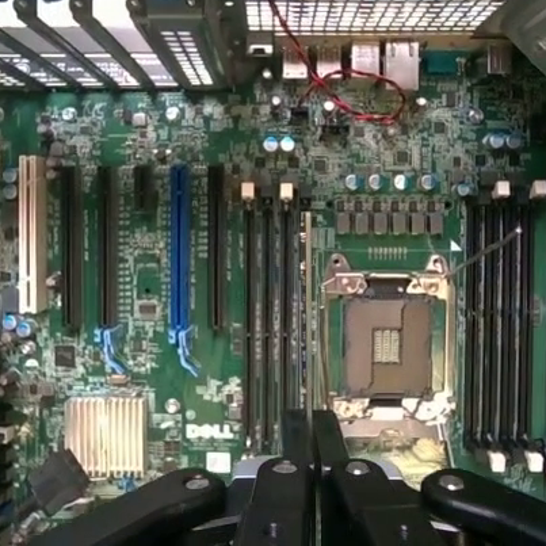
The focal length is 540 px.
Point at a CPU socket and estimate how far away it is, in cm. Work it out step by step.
Position in the image: (386, 344)
Edge pixels: (387, 271), (387, 428)
Size in the image = 428 - 271 = 157 px
Actual size ≈ 8.7 cm
Depth = focal length · actual size / size in the image = 540 · 8.7 / 157 = 29.9 cm
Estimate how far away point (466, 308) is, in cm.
30.0
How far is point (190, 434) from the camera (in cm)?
30.3
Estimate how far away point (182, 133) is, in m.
0.301
